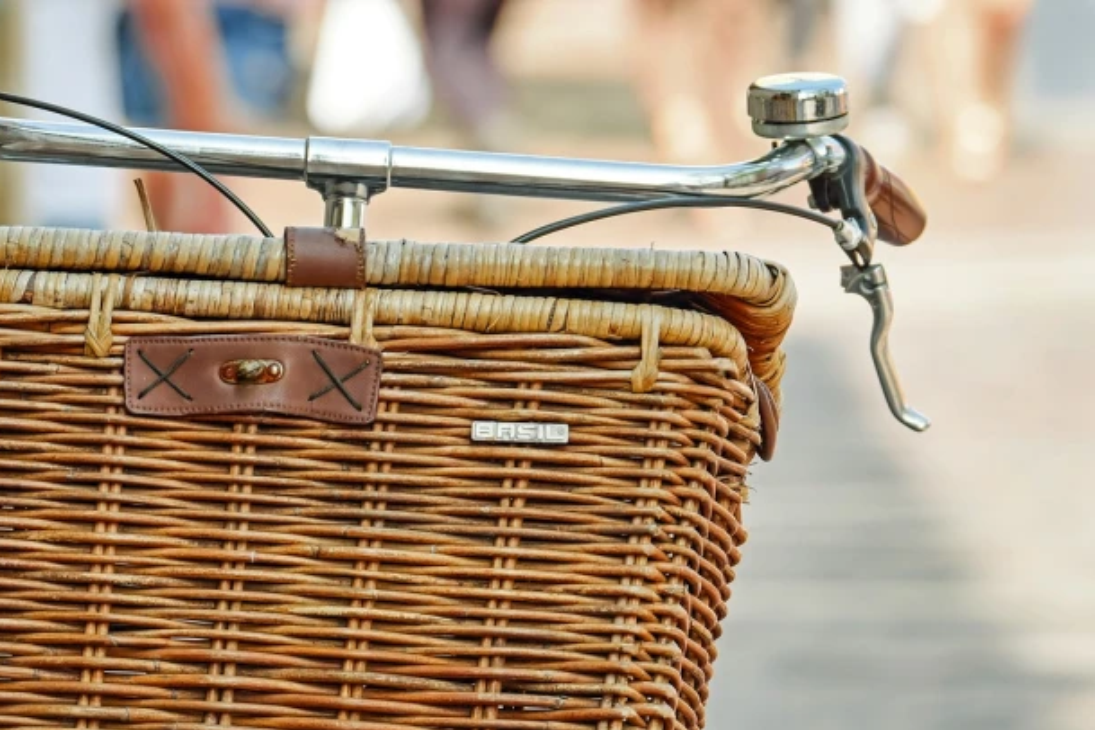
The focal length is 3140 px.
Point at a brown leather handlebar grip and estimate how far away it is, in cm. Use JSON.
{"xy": [892, 204], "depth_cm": 166.4}
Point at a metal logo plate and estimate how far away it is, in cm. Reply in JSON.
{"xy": [518, 432], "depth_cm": 149.4}
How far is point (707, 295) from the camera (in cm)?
152.5
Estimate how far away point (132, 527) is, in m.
1.503
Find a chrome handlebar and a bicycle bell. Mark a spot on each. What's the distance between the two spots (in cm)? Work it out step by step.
Chrome handlebar: at (409, 168), depth ~ 156.7 cm
Bicycle bell: at (799, 105), depth ~ 159.0 cm
Offset across the image ~ 20.1 cm
Depth offset = 159.0 - 156.7 = 2.3 cm
Straight-line distance = sqrt(offset across the image**2 + depth offset**2) = sqrt(20.1**2 + 2.3**2) = 20.2 cm
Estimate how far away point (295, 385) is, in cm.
148.8
